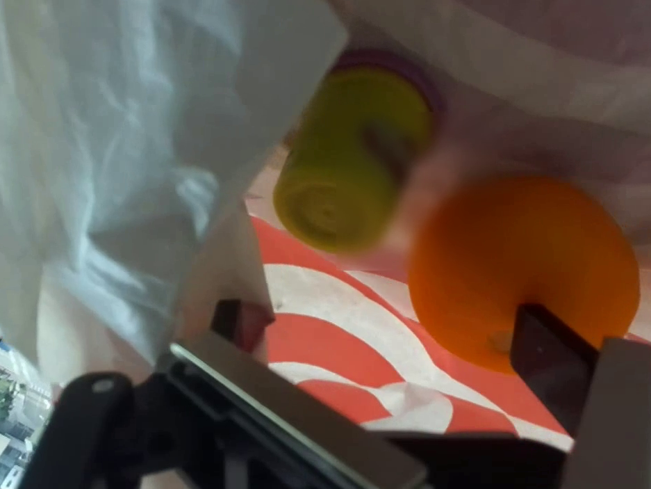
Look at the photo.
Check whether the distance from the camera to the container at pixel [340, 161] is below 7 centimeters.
no

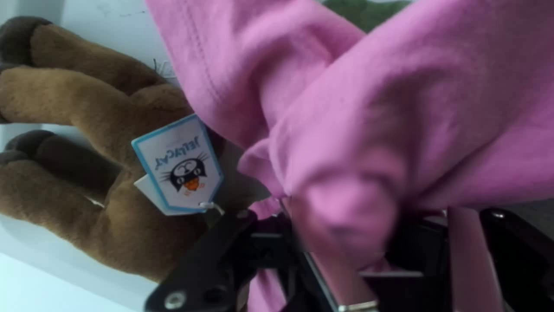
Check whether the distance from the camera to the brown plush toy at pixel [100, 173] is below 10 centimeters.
no

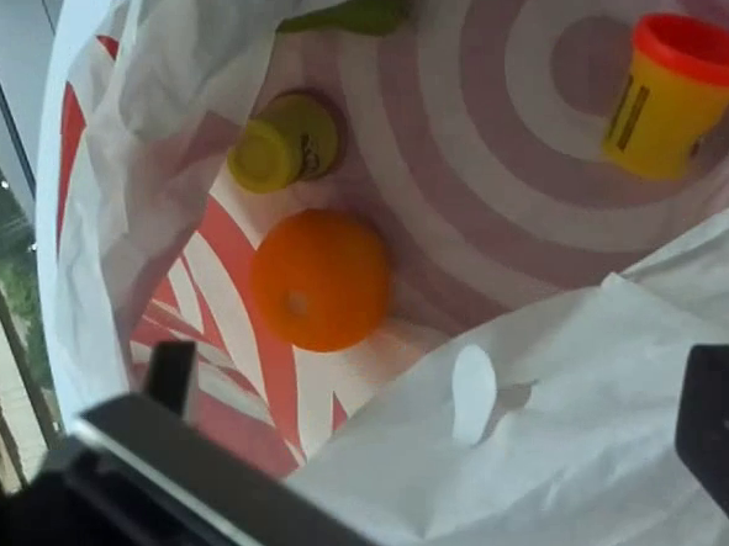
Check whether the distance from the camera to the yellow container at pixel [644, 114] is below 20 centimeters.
no

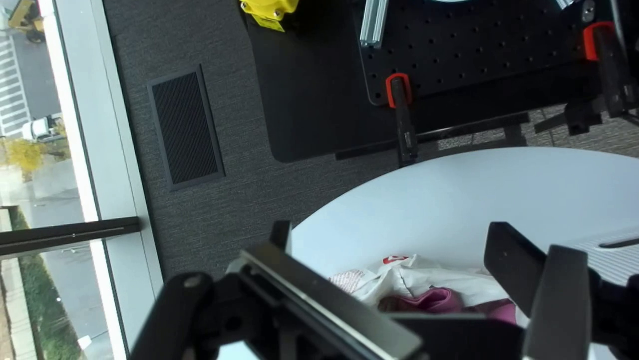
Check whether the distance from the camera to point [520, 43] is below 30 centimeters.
no

